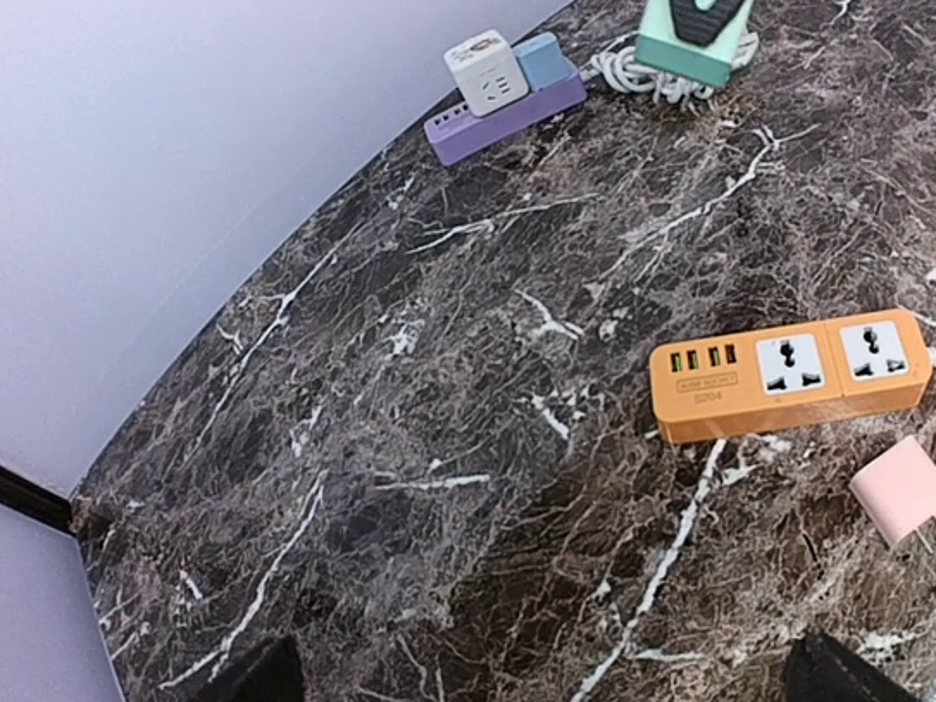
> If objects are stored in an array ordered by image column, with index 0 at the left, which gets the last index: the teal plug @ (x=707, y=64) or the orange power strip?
the orange power strip
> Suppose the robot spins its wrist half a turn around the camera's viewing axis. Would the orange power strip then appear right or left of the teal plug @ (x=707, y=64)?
left
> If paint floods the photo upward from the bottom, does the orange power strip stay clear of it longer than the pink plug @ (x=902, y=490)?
yes
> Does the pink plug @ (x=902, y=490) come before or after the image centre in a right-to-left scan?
before
